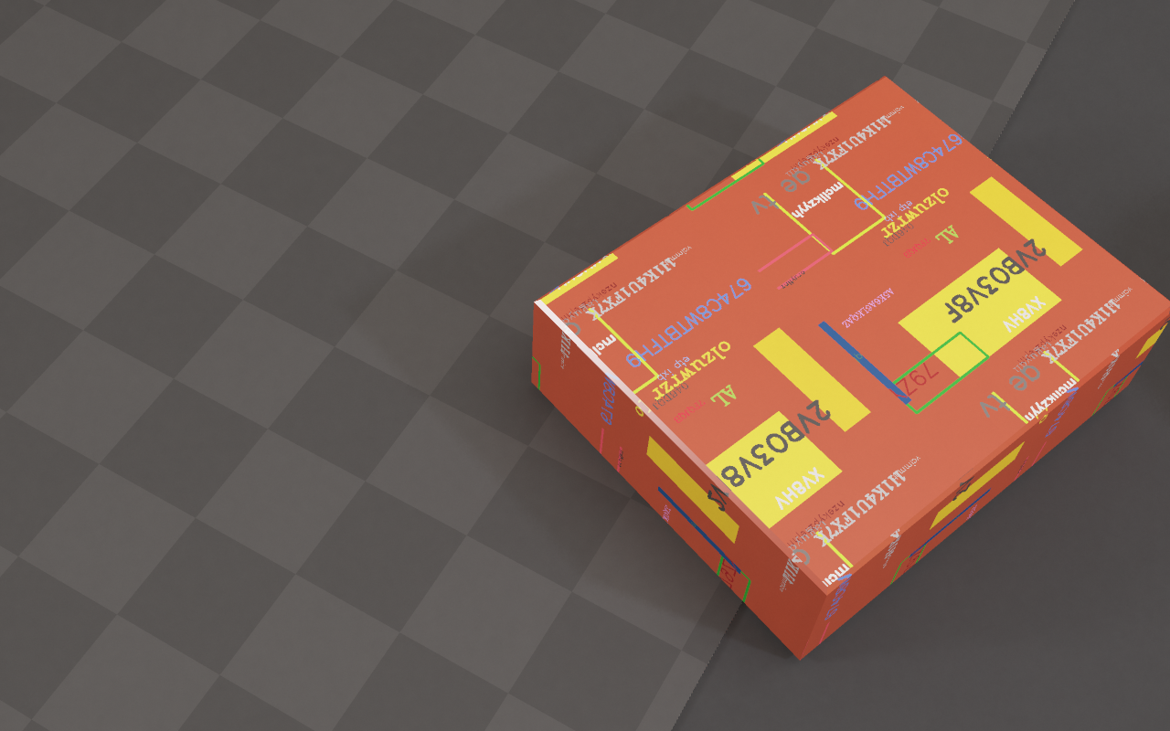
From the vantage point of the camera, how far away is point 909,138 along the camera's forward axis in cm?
28.7

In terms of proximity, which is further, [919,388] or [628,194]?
[628,194]

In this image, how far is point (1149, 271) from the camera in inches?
12.09

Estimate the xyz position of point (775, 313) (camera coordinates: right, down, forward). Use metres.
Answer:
(0.033, -0.009, 0.262)

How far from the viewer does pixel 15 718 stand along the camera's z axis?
24.4 cm

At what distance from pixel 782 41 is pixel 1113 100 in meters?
0.074

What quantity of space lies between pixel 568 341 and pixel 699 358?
23 millimetres

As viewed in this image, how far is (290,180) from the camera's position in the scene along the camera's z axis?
1.015 ft

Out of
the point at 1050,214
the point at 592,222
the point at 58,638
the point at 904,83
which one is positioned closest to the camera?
the point at 58,638

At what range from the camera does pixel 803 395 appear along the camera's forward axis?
0.253 m

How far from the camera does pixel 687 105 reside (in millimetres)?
326

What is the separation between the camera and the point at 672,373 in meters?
0.254

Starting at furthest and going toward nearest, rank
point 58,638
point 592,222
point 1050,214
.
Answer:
1. point 592,222
2. point 1050,214
3. point 58,638

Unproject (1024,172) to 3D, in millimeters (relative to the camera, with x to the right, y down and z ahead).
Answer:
(94, -41, 321)

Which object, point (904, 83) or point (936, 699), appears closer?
point (936, 699)

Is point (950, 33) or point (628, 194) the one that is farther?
point (950, 33)

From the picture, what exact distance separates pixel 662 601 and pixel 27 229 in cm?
14.7

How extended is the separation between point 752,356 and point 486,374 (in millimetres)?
55

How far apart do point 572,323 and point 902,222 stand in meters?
0.065

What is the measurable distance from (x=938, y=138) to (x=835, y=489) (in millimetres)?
82

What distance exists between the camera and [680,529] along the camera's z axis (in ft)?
0.869

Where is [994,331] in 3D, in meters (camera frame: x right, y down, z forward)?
(0.071, -0.006, 0.262)

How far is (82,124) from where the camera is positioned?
31.5 centimetres
